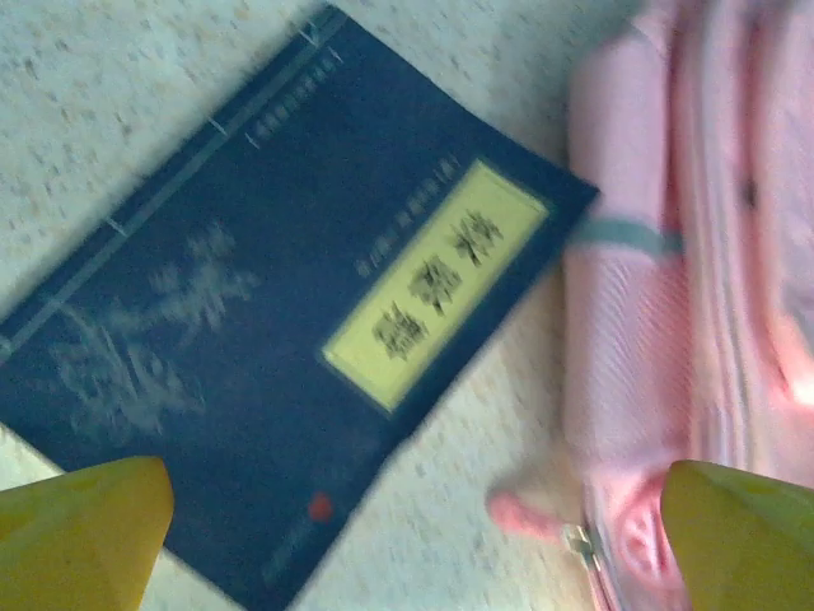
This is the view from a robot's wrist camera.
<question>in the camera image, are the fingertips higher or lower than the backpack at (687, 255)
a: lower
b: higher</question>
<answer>a</answer>
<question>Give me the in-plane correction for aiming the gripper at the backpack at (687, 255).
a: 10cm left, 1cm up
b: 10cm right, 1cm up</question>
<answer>b</answer>
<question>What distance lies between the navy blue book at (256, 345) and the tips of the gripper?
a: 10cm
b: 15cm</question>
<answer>a</answer>
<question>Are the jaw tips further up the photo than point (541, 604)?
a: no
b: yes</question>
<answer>b</answer>
